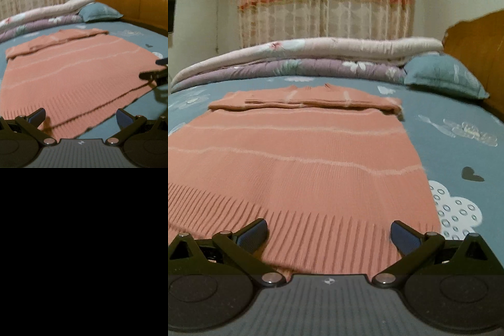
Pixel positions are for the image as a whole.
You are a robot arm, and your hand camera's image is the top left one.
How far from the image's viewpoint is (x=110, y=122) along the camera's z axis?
147 mm

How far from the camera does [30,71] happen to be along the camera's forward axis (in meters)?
0.256

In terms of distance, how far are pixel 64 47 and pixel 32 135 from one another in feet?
1.173

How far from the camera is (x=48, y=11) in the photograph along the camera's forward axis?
0.770m

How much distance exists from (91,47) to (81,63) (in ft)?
0.381

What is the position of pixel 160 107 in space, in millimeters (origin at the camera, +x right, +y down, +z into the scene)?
(138, 43, 157)

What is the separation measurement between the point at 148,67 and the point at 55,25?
0.879 metres

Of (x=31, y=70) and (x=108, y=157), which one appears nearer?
(x=108, y=157)

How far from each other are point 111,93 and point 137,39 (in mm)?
432

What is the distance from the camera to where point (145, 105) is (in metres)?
0.167

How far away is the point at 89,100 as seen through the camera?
0.571 feet

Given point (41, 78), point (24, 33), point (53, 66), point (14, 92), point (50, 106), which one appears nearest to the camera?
point (50, 106)

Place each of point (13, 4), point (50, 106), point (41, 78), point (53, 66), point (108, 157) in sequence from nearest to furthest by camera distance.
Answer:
point (108, 157), point (50, 106), point (41, 78), point (53, 66), point (13, 4)

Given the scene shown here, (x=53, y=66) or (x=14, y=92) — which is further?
(x=53, y=66)

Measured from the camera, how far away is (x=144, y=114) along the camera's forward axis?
0.501 ft

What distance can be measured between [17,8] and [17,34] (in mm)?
1603

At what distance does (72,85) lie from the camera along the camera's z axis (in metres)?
0.204

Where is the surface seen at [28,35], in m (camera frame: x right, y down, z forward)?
(-0.432, -0.378, 0.702)

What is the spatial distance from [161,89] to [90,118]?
0.549 feet

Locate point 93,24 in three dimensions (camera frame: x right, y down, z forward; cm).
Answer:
(8.2, -48.6, 79.4)

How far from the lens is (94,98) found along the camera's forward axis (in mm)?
176

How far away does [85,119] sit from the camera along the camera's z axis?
0.149m

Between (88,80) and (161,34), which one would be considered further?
(161,34)
